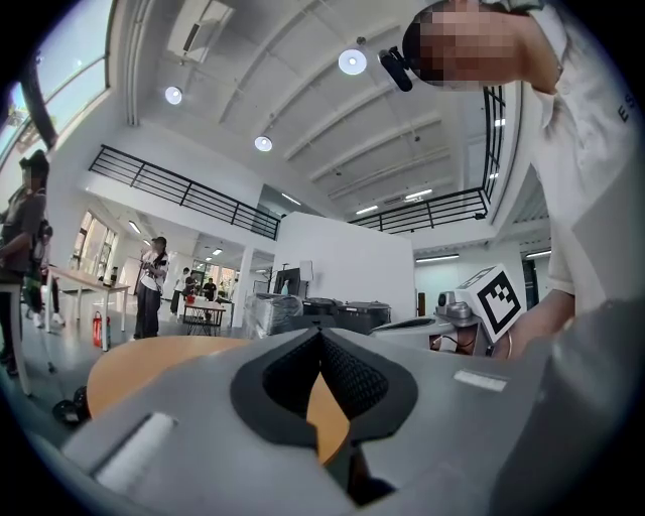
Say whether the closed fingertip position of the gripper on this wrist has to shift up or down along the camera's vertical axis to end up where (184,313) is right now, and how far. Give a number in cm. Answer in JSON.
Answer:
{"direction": "down", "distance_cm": 134.4}

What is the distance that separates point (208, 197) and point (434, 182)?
847.0cm

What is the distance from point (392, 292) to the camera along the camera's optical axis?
216.4cm

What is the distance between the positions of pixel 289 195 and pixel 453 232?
5.714 meters

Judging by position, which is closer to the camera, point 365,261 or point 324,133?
point 365,261

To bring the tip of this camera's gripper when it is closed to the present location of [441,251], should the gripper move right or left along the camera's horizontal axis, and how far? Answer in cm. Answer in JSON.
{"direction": "right", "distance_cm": 357.5}

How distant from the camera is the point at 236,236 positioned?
13.202ft

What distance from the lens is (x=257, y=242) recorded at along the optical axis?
4.479 meters

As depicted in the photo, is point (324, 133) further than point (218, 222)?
Yes

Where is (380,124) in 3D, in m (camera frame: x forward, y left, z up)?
(3.794, -1.857, 4.256)

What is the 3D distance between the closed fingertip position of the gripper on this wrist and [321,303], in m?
1.980

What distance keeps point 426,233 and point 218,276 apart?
9.768m

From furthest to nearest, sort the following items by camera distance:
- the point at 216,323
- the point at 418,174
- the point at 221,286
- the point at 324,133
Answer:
the point at 221,286, the point at 418,174, the point at 324,133, the point at 216,323

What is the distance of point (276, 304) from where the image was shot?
148.2 centimetres

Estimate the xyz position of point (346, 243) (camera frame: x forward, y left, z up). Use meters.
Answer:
(2.983, -0.469, 0.266)

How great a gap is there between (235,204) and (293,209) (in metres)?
3.628

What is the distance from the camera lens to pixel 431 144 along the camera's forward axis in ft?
12.863

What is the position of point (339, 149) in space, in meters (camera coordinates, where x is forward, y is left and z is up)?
(5.001, -0.621, 4.024)

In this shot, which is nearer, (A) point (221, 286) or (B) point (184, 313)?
(B) point (184, 313)

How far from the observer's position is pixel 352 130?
4.195 m

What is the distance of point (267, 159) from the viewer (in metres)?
5.038

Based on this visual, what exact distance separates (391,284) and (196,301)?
3403mm

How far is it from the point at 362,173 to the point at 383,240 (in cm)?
481.3

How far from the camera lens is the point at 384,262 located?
2375mm

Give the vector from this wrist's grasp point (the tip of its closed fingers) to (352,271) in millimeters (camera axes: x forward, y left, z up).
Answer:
(2609, -530, -217)

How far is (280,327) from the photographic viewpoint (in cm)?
143.1

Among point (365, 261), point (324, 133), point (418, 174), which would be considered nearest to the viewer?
point (365, 261)
